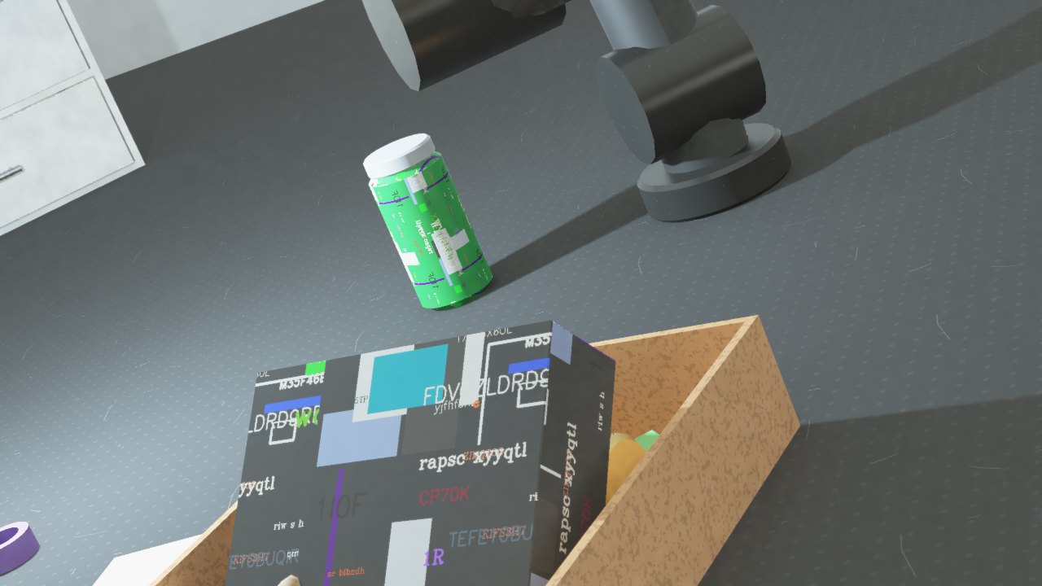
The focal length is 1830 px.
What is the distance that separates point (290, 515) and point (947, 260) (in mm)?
492

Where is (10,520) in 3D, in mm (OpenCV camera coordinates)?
(-418, 186, 1496)

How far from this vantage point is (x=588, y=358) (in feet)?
3.211

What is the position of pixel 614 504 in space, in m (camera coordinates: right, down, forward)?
(0.046, 0.105, 0.906)

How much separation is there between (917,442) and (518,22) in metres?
0.380

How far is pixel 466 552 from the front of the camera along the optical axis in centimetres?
93.1

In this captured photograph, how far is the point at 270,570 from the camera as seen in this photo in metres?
1.006

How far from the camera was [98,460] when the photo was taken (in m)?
1.554

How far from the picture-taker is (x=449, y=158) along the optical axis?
6.834 ft

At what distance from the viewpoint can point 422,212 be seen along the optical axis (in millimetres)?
1527

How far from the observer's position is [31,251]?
255.0 cm

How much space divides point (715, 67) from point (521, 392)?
0.620 meters

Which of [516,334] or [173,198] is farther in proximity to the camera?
[173,198]

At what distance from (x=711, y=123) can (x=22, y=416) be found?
74.1 cm

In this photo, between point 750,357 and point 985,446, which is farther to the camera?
point 750,357

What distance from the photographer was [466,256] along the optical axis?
154.8cm

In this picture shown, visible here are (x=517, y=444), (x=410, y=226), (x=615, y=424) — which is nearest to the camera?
(x=517, y=444)
